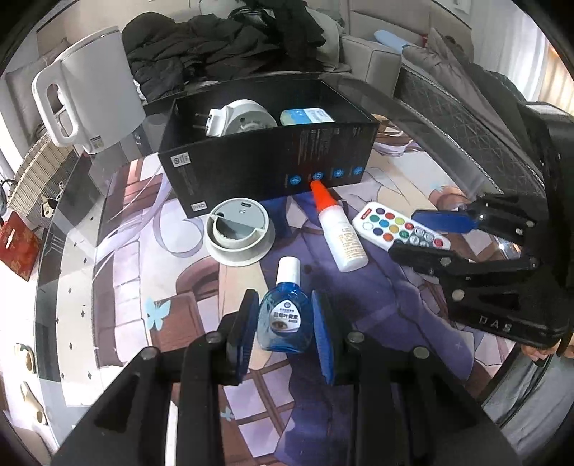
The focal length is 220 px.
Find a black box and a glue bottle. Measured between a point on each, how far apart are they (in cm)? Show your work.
Black box: pixel (272, 162), depth ≈ 16.0 cm
Glue bottle: pixel (347, 251), depth ≈ 14.8 cm
Gap across the image ≈ 8.5 cm
Depth gap = 16.0 − 14.8 = 1.2 cm
Straight-line distance = √(gap across the image² + depth gap²) = √(8.5² + 1.2²) = 8.6 cm
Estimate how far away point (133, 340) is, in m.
0.122
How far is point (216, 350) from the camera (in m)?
0.072
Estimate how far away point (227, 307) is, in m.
0.142
